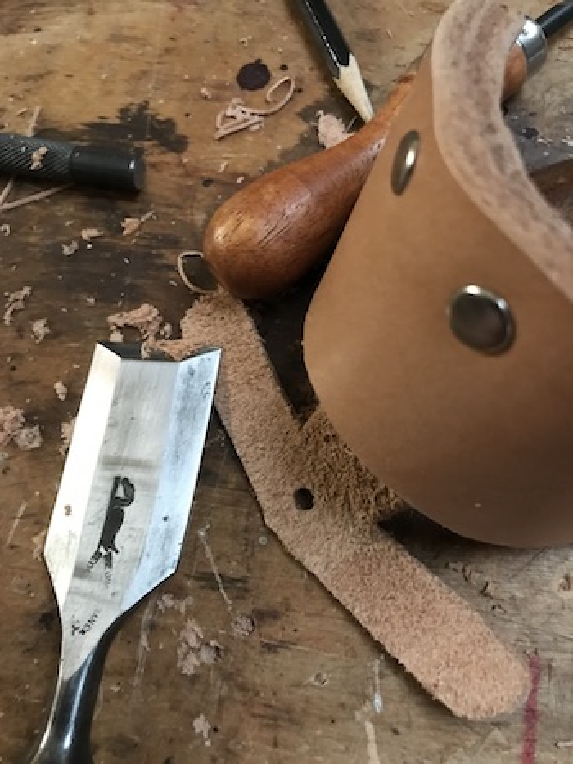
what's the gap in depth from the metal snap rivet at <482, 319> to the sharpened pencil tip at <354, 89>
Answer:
11 cm
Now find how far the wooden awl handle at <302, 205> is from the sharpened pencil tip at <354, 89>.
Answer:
5 cm
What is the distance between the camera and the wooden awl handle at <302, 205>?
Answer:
32 cm
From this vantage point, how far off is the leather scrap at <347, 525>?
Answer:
32 cm
